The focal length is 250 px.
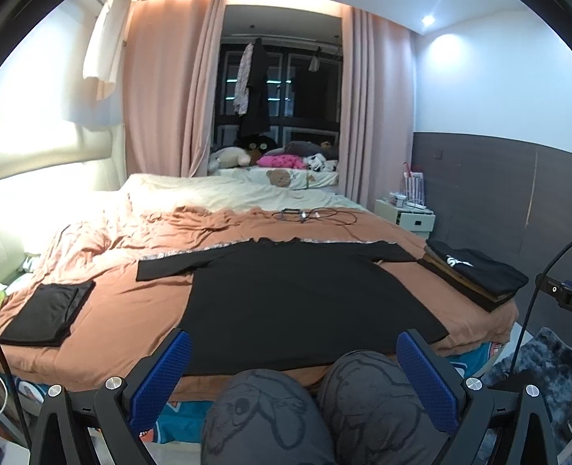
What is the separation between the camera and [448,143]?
160.0cm

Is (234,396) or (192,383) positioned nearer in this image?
(234,396)

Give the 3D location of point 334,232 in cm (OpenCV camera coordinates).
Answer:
(20.8, 0.0, 104.0)

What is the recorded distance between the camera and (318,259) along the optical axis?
78.5 centimetres

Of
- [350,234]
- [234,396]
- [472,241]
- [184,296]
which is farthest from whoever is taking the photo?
[472,241]

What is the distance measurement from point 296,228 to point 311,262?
310 mm

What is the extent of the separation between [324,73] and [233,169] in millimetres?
1797

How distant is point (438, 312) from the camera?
1.664 ft

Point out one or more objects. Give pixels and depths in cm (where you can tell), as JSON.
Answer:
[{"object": "folded dark garment", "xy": [46, 315]}, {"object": "bed", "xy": [130, 321], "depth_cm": 43.6}, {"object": "black T-shirt", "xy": [298, 300], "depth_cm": 54.5}]

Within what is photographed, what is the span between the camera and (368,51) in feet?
5.488

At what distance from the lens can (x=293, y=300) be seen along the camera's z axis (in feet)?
1.799

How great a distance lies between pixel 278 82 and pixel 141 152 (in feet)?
5.705

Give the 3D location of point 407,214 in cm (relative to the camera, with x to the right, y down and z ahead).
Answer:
(94.8, -16.2, 177.4)

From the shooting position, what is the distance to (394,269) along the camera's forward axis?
0.733 metres

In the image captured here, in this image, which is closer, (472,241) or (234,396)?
(234,396)

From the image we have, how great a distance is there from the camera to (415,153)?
202.4 cm

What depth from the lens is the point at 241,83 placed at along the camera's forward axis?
6.243 feet

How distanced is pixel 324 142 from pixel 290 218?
6.257 feet
